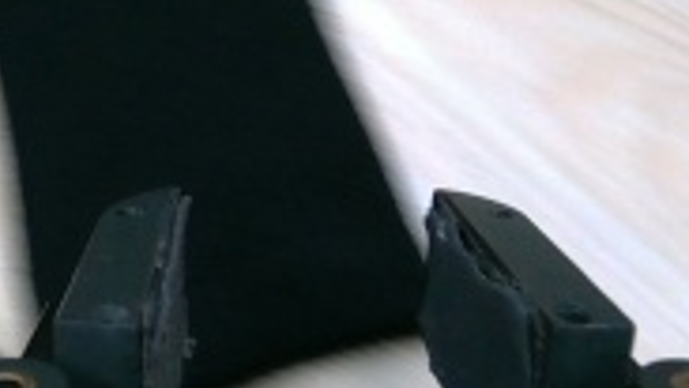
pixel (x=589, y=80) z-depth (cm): 17.9
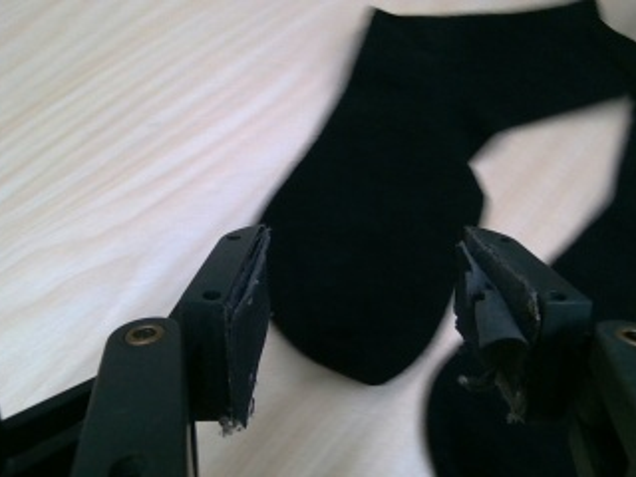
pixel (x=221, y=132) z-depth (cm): 19.3
